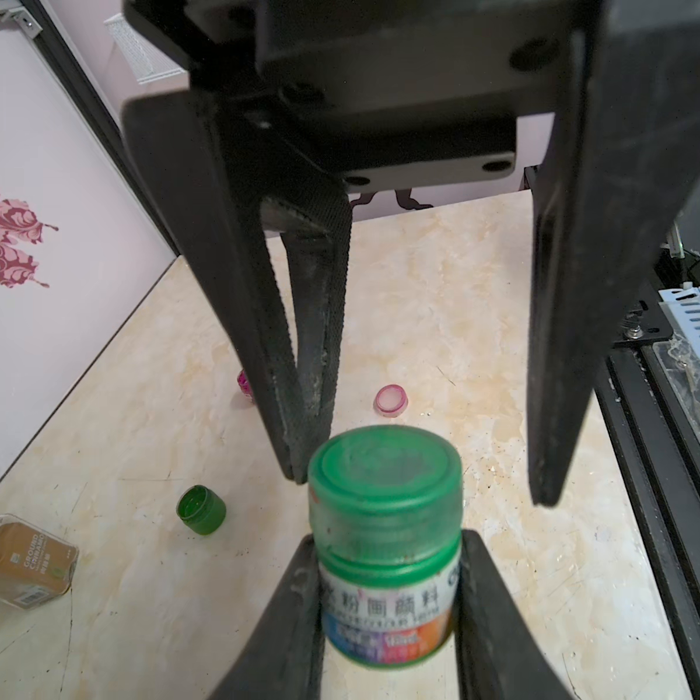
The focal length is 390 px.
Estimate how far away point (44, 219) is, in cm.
62.0
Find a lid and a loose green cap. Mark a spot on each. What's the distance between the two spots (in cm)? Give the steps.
Lid: pixel (385, 469), depth: about 8.3 cm
Loose green cap: pixel (200, 509), depth: about 35.4 cm
Offset in the image plane: about 20.6 cm
Depth offset = 35.4 - 8.3 = 27.1 cm
Distance = sqrt(offset in the image plane^2 + depth offset^2) = sqrt(20.6^2 + 27.1^2) = 34.0 cm
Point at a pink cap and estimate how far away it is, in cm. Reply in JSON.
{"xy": [390, 401], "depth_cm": 42.1}
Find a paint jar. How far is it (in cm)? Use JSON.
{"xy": [385, 612], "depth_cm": 7.7}
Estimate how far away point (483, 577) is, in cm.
7.7
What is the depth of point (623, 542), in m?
0.28
